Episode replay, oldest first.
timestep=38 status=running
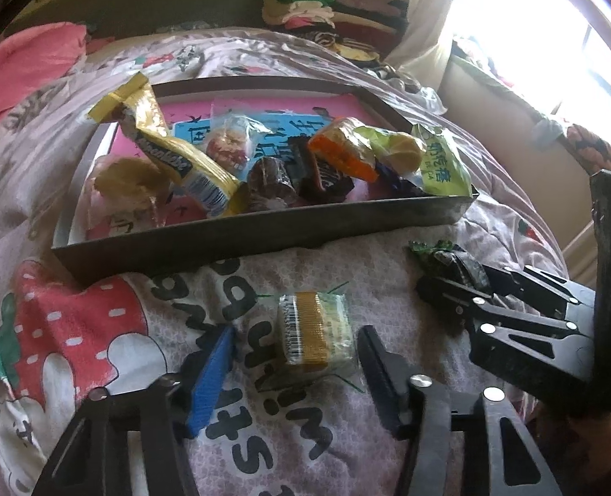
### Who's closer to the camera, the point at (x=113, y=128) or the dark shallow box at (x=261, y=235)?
dark shallow box at (x=261, y=235)

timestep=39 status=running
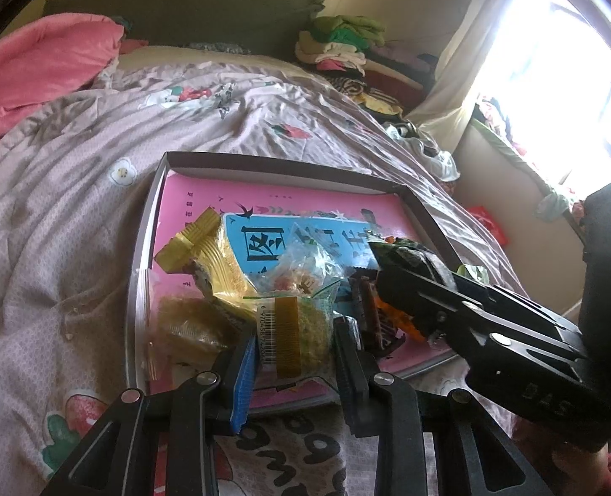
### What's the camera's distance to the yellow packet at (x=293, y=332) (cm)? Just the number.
10.5

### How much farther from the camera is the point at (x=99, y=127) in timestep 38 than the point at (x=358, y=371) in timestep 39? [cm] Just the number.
6.5

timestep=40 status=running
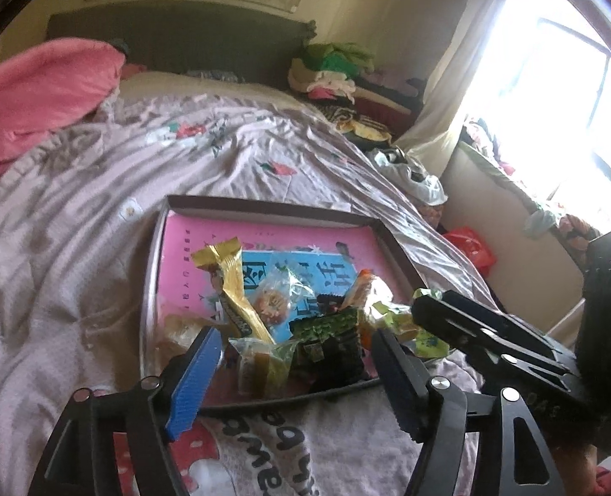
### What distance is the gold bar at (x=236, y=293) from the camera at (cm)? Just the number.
17.9

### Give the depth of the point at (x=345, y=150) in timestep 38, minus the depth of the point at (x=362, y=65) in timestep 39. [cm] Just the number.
-117.1

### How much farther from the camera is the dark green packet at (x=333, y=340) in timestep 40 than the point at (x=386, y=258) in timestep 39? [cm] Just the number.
4.8

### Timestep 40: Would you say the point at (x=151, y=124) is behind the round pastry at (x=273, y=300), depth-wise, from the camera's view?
yep

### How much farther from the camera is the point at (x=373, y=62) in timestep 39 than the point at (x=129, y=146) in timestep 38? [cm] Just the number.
116.4

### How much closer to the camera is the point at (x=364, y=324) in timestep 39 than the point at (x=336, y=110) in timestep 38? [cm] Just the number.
10.6

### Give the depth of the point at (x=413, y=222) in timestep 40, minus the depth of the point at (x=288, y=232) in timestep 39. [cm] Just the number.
25.3

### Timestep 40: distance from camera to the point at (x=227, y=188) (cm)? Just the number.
37.9

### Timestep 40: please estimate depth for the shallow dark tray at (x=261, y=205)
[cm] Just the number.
31.7

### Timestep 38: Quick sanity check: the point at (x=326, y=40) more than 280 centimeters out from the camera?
nope

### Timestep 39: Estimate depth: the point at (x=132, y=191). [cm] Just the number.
18.9

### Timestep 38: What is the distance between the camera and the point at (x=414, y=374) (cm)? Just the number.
7.6

